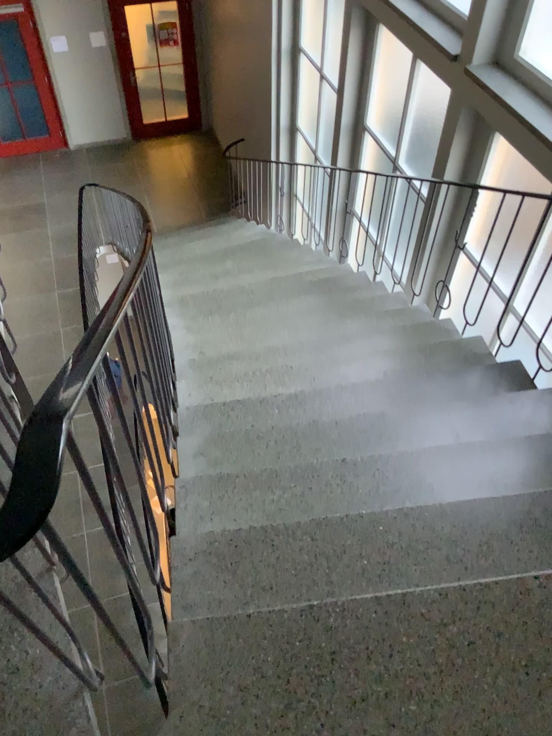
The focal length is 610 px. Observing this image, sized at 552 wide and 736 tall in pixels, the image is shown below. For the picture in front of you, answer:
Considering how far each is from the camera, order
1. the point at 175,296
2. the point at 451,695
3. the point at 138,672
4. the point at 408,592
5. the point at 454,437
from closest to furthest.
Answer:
the point at 138,672 < the point at 451,695 < the point at 408,592 < the point at 454,437 < the point at 175,296

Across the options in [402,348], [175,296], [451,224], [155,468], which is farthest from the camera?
[175,296]

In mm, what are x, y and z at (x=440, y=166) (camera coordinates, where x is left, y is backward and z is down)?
(-1042, -3838, -1221)

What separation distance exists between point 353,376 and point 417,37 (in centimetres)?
222

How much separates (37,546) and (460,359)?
242 centimetres

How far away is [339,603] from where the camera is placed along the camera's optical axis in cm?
145

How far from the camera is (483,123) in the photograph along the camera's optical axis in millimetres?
3504

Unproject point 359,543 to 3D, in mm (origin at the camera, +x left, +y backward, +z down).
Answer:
(-241, -1734, 522)

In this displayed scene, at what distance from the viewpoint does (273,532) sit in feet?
5.82

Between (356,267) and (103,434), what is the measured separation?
4155 mm

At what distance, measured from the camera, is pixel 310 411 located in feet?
8.54

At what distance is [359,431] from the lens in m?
2.40

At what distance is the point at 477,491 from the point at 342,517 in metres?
0.49

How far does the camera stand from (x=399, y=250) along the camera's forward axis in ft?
14.5

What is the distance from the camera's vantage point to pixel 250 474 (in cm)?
214

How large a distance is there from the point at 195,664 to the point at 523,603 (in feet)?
2.57

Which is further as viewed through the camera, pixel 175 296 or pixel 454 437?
pixel 175 296

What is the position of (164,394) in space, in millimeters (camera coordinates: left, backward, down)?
(370, -2031, 112)

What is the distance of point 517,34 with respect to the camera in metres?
3.13

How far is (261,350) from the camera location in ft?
11.1

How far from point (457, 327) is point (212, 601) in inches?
98.2

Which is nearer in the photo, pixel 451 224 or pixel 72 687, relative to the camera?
pixel 72 687

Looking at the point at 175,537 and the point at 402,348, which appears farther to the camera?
the point at 402,348
